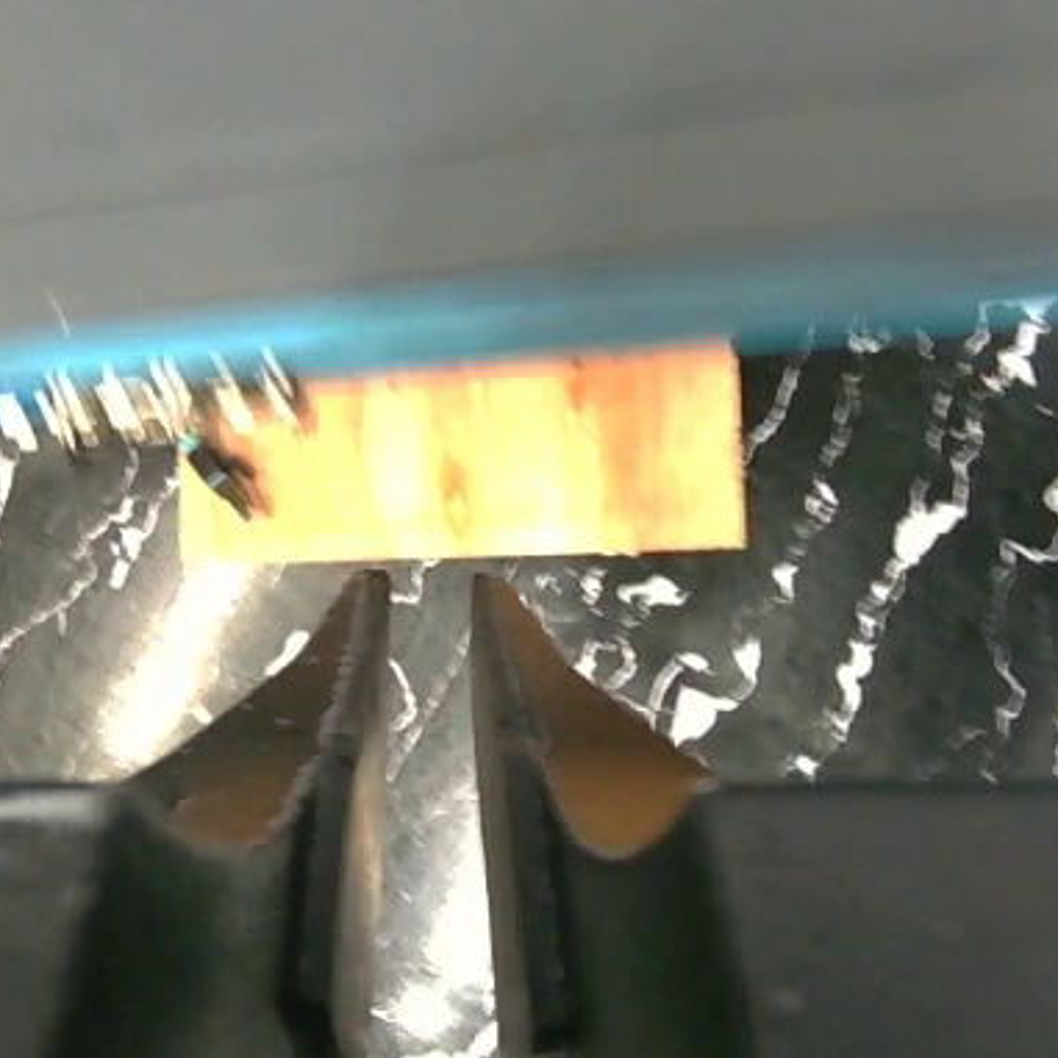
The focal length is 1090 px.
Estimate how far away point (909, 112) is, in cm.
10.2
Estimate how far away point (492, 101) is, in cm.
11.1
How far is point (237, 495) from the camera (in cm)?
42.9
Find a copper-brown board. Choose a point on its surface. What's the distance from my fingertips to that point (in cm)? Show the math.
Where the fingertips would meet: pixel (428, 598), depth: about 14.9 cm
Copper-brown board: pixel (606, 451), depth: about 41.4 cm
Ahead = object depth - fingertip depth = 41.4 - 14.9 = 26.5 cm
Right of the fingertips: about 6.5 cm
Down from the fingertips: about -2.1 cm
Distance = sqrt(ahead^2 + right^2 + down^2) = sqrt(26.5^2 + 6.5^2 + (-2.1)^2) = 27.4 cm
